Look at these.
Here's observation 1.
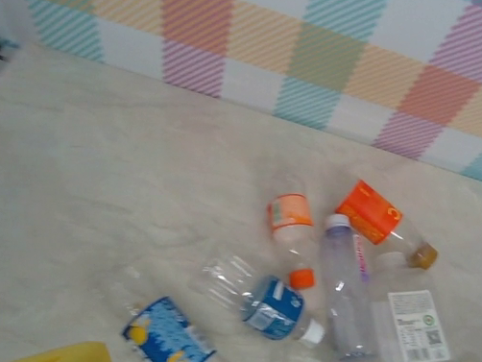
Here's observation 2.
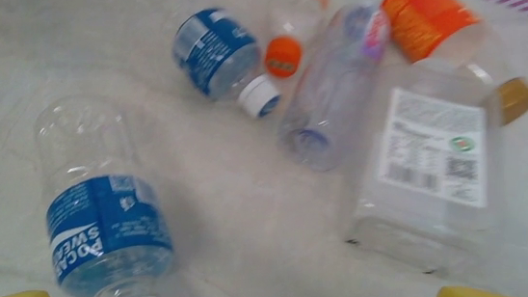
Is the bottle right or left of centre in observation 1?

right

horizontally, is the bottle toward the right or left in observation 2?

left

